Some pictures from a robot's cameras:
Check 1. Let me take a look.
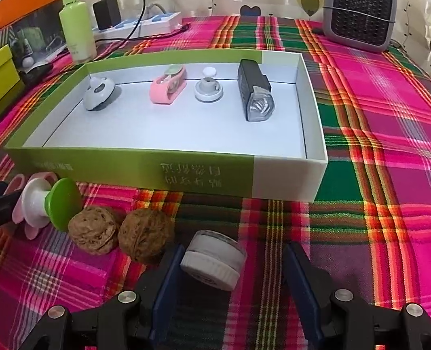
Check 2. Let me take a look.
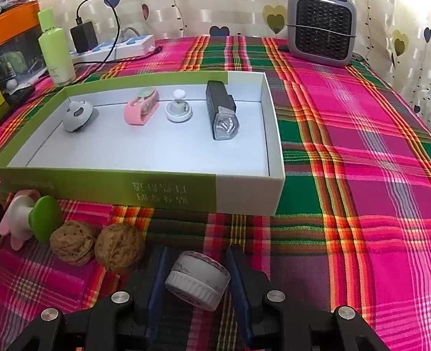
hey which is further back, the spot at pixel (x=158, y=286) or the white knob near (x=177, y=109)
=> The white knob near (x=177, y=109).
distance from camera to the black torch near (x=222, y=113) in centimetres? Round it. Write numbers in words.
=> Eighteen centimetres.
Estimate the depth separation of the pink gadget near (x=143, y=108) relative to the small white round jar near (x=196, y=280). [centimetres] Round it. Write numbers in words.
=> Twelve centimetres.
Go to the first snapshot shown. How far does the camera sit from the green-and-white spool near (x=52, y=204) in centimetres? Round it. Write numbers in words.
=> Twelve centimetres.
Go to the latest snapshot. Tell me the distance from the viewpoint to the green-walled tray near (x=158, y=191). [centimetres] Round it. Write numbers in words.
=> Fourteen centimetres.
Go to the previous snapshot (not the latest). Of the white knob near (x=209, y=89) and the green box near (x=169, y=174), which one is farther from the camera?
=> The white knob.
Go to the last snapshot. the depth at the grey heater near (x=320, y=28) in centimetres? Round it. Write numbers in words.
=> Thirty centimetres.
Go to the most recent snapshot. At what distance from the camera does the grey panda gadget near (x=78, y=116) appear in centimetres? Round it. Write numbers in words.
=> Twenty-two centimetres.
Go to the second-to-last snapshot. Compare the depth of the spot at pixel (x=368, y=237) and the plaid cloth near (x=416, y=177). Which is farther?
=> The plaid cloth near (x=416, y=177).
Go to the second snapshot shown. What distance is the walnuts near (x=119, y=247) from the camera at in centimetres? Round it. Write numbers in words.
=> Eleven centimetres.
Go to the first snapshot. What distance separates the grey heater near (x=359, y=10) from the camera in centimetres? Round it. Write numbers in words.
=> Twenty-seven centimetres.
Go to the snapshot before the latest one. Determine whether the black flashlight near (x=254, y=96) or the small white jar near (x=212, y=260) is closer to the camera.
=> The small white jar.
